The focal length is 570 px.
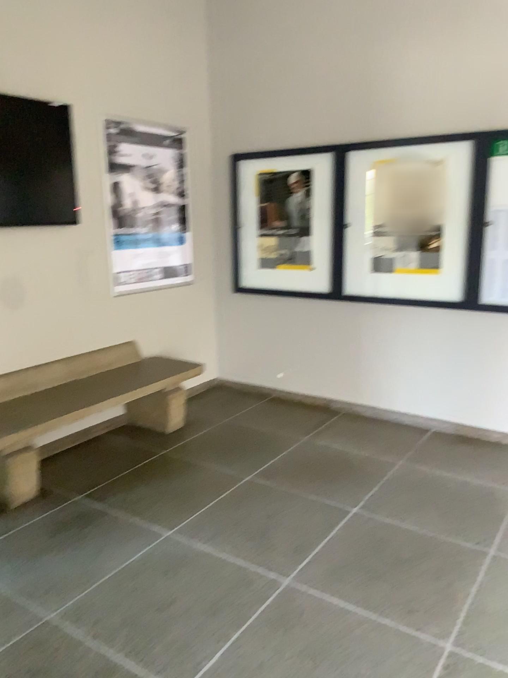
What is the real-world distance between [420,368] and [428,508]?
4.41 ft

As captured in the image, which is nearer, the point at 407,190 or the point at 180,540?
the point at 180,540

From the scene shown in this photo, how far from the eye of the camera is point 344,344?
439 centimetres

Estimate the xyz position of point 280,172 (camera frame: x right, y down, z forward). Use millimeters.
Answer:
(216, -1245, 4418)

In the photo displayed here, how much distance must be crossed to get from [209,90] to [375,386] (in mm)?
2752

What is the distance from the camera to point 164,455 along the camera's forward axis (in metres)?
3.62

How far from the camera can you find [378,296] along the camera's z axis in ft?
13.6

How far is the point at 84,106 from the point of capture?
364 cm

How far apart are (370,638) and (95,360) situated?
8.30 ft

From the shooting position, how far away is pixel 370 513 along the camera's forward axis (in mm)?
2881

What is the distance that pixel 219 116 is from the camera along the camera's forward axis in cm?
466

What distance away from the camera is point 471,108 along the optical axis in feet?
11.7

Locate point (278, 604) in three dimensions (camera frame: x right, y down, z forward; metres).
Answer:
(0.10, 1.08, 2.24)

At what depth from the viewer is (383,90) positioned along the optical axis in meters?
3.85

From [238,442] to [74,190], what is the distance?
1.97m

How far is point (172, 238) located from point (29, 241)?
4.20ft

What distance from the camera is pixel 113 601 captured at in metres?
2.27

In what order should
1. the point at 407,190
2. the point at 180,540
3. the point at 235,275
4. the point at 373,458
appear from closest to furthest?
the point at 180,540, the point at 373,458, the point at 407,190, the point at 235,275

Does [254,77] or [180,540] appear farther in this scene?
[254,77]

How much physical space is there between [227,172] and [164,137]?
0.66 meters

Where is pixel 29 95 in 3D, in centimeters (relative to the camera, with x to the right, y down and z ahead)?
(-132, -140, 334)

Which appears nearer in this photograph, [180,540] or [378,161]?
[180,540]

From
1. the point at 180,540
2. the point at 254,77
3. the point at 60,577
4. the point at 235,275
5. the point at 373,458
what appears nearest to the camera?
the point at 60,577
